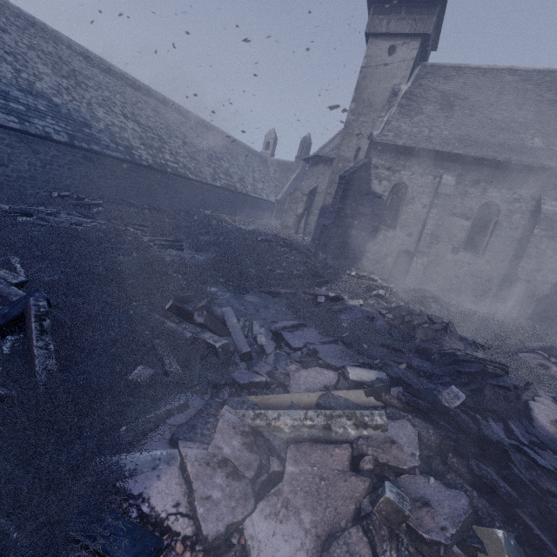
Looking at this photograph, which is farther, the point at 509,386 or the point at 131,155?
the point at 131,155

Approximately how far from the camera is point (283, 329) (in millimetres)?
5402

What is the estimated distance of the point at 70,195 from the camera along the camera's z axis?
12555 mm

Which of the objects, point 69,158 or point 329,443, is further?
point 69,158

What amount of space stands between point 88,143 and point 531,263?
22265mm

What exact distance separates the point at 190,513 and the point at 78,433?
112cm

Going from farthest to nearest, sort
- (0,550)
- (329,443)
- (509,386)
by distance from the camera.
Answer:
1. (509,386)
2. (329,443)
3. (0,550)

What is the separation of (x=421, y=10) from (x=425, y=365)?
69.1ft

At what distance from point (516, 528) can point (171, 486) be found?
8.74 ft

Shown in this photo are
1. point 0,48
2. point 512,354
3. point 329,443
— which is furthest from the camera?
point 0,48

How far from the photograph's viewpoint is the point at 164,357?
3.43 metres

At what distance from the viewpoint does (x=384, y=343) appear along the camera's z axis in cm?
553

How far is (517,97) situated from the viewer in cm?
1491

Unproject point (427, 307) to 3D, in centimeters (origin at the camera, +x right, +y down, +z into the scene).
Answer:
(541, 106, 1009)

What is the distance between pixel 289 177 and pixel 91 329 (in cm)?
3788

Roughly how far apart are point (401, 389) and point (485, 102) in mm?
18800

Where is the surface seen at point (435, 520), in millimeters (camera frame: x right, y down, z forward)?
(1133, 1747, 2008)

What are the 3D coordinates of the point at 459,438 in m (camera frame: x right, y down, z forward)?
(1.93, 1.70, 2.97)

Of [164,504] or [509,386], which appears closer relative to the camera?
[164,504]

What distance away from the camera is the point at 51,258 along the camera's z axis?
18.5ft

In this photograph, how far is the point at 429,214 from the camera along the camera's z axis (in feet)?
45.6

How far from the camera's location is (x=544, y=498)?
244cm

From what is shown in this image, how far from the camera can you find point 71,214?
11.2 meters
